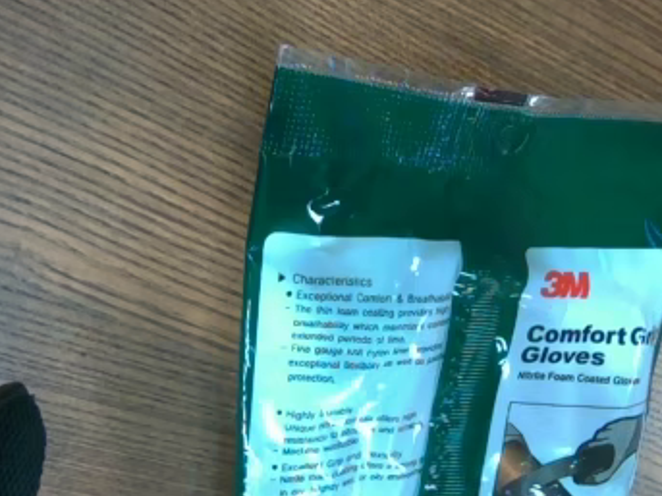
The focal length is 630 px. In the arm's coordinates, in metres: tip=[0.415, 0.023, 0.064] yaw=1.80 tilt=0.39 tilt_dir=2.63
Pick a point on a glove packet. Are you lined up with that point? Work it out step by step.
Glove packet: pixel (471, 215)
Where the gripper would land: (292, 290)
Offset right in the picture: about 0.047 m
Offset up in the picture: about 0.018 m
Picture right, in the arm's axes = (cos(yaw), sin(yaw)) = (cos(1.80), sin(1.80)) = (-0.227, 0.974)
Picture up, in the arm's axes = (-sin(yaw), cos(yaw)) = (-0.974, -0.227)
Move = offset right * picture right + offset up * picture up = 0.047 * (-0.227, 0.974) + 0.018 * (-0.974, -0.227) = (-0.028, 0.042) m
Goal = tip + move = (0.415, 0.023) + (-0.028, 0.042) = (0.387, 0.065) m
Length of the move = sqrt((-0.028)^2 + 0.042^2) = 0.050 m
Lined up (within 0.02 m)? 0.050 >= 0.02, so no
